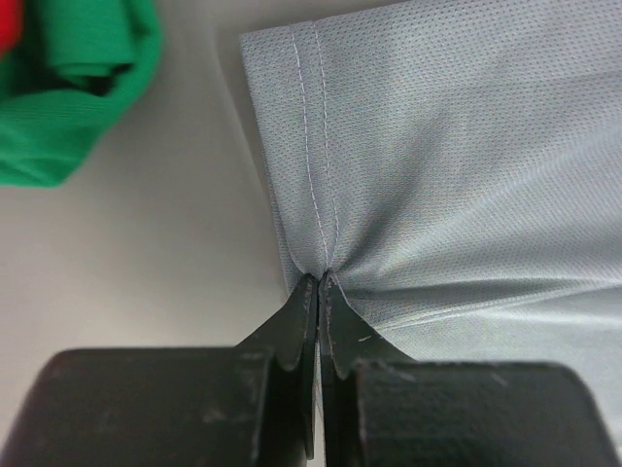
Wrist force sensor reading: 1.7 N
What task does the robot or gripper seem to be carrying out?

handling or folding cloth

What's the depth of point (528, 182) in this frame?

12.9 cm.

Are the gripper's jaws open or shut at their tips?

shut, or nearly so

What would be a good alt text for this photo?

A black two-fingered gripper pinches the stitched edge of a grey cloth on a pale surface, with green fabric nearby.

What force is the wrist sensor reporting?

The wrist sensor is reporting a force of 1.7 N.

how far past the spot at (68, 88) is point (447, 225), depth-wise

5.1 cm.

